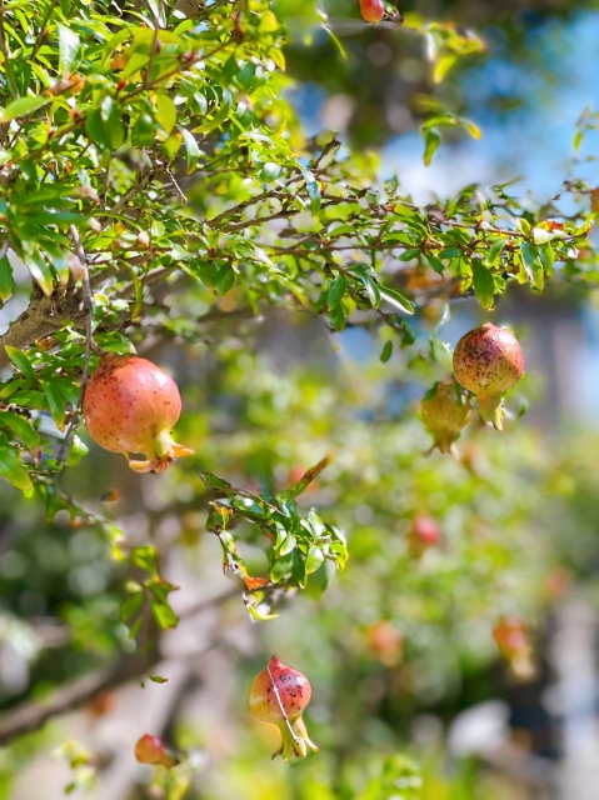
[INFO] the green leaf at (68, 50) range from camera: 54 cm
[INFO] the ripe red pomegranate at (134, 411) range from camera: 54 cm
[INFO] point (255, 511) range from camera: 65 cm
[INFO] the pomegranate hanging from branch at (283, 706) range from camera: 63 cm
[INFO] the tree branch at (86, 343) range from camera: 54 cm
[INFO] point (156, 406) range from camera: 55 cm
